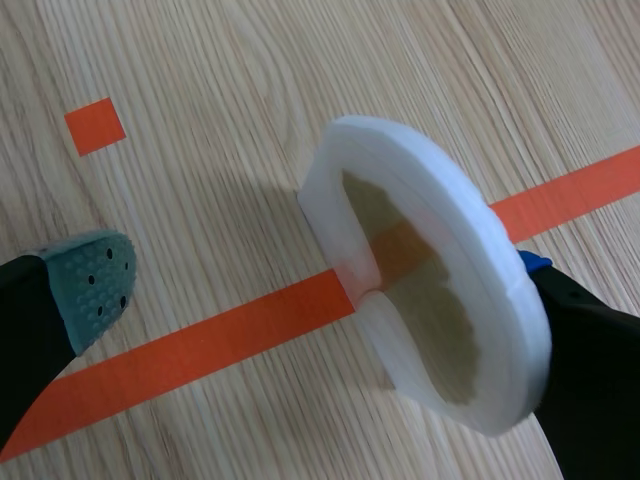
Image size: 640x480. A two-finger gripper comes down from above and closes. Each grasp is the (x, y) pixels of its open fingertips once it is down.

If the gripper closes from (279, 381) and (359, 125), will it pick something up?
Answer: No

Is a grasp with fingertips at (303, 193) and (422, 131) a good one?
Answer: Yes

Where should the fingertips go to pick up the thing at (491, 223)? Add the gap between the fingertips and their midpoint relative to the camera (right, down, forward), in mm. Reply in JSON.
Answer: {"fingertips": [[375, 383], [456, 137]], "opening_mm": 72, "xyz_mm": [25, 4, 106]}

